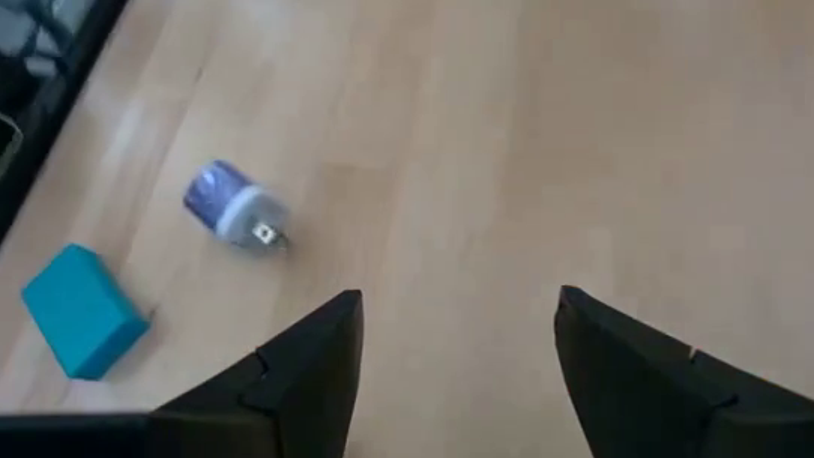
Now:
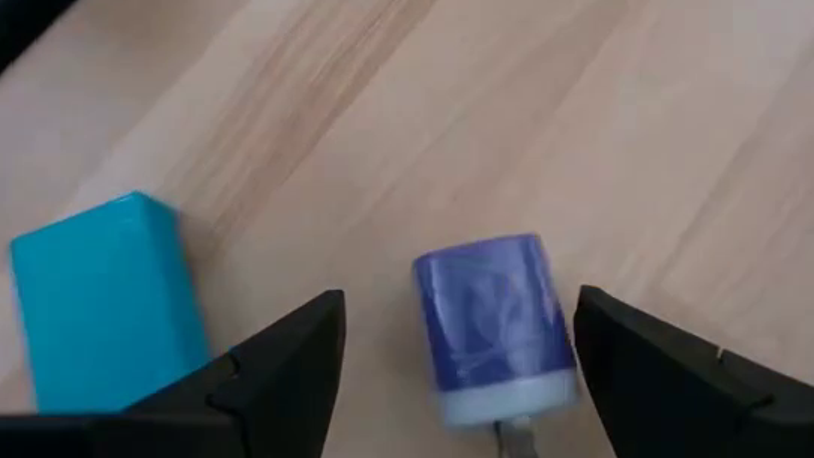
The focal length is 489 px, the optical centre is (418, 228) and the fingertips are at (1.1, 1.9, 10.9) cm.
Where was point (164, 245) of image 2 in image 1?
[95, 269]
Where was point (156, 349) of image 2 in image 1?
[109, 319]
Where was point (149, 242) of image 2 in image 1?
[87, 269]
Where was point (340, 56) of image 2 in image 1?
[146, 164]
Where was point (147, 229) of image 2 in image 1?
[84, 263]
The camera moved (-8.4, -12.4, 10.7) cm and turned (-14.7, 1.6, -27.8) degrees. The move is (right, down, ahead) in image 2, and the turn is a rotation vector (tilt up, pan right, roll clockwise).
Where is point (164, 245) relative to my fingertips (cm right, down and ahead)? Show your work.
Match in image 1: (95, 269)
Lens distortion: small
Without the rotation = (95, 269) rotated by (14.7, -1.6, 27.8) degrees = (108, -25)
Disparity in y = -25 − 245 = -270 px
Pixels from centre = -25 − 228 = -253 px
Depth = (focal length × move down − pixels from centre × move ahead) / disparity = (489 × (-12.4) − (-253) × 10.7) / (-270) = (-6063.6 − (-2707.1)) / (-270) = -3356.5 / (-270) = 12.4 cm
Right of the camera = (x − centre x) × depth / focal length = (164 − 418) × 12.4 / 489 = -6.4 cm
Down from the camera = (y − centre y) × depth / focal length = (245 − 228) × 12.4 / 489 = 0.4 cm
From the fingertips = (right, down, depth) − fingertips = (-6.4, 0.4, 12.4) − (1.1, 1.9, 10.9) = (-7.5, -1.5, 1.5) cm
Between the fingers? no
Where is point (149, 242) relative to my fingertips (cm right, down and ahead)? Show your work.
Match in image 1: (87, 269)
Lens distortion: small
Without the rotation = (87, 269) rotated by (14.7, -1.6, 27.8) degrees = (100, -29)
Disparity in y = -29 − 242 = -271 px
Pixels from centre = -29 − 228 = -257 px
Depth = (focal length × move down − pixels from centre × move ahead) / disparity = (489 × (-12.4) − (-257) × 10.7) / (-271) = (-6063.6 − (-2749.9)) / (-271) = -3313.7 / (-271) = 12.2 cm
Right of the camera = (x − centre x) × depth / focal length = (149 − 418) × 12.2 / 489 = -6.7 cm
Down from the camera = (y − centre y) × depth / focal length = (242 − 228) × 12.2 / 489 = 0.3 cm
From the fingertips = (right, down, depth) − fingertips = (-6.7, 0.3, 12.2) − (1.1, 1.9, 10.9) = (-7.8, -1.6, 1.3) cm
Between the fingers? no
